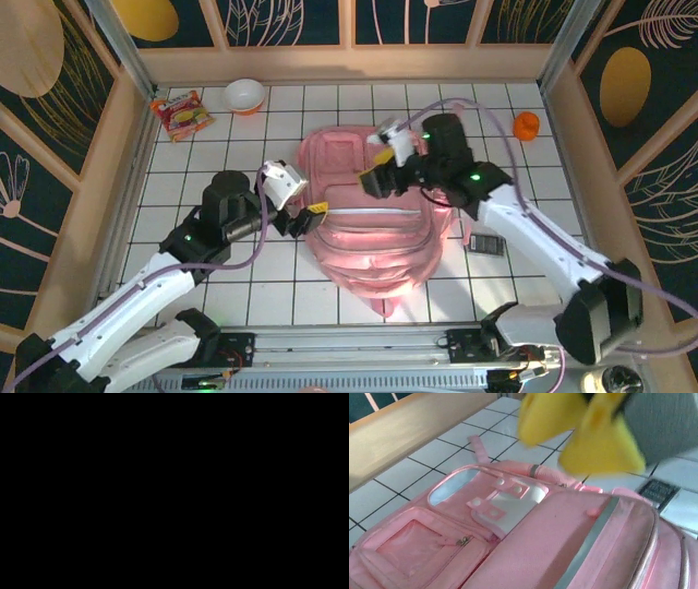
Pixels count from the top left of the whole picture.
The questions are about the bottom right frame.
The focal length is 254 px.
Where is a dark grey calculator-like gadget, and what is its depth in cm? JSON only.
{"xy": [656, 491], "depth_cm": 45.3}
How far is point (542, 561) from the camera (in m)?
0.276
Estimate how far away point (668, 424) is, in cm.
11.0
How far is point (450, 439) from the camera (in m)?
0.661
